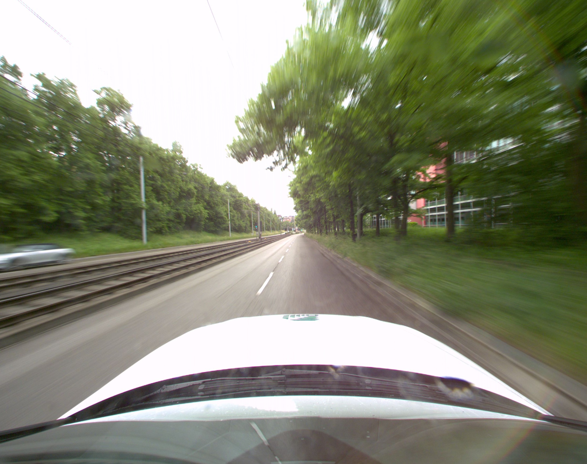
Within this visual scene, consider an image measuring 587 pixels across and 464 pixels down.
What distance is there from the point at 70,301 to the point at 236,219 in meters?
67.4

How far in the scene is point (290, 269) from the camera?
29.7 feet

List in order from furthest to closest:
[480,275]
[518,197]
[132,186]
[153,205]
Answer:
[153,205]
[132,186]
[518,197]
[480,275]

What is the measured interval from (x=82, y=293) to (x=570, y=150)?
17216 mm

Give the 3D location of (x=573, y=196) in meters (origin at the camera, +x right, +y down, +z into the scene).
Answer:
(10.24, -1.25, 8.17)

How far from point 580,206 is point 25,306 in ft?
56.2

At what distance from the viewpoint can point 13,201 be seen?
51.0ft

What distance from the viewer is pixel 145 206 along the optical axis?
28207 millimetres

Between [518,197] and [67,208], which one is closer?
[518,197]

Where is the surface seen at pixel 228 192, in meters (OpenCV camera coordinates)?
(-23.89, -12.85, 75.50)

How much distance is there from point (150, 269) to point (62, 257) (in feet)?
30.8

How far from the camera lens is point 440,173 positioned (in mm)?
18779

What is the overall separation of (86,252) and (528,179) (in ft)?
97.4

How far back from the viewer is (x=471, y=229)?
35.3 feet

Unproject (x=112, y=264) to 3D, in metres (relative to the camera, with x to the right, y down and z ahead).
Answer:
(-10.09, 1.83, 11.95)

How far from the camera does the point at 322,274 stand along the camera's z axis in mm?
7808

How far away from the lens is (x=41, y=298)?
18.2 feet

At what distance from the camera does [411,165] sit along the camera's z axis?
5.96 meters

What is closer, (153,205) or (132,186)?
(132,186)

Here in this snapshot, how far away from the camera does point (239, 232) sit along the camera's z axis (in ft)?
253

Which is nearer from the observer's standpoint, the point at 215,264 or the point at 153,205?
the point at 215,264

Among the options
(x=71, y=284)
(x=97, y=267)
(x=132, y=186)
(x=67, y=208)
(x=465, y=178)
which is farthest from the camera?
(x=132, y=186)

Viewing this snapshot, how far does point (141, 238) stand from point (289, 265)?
86.2ft
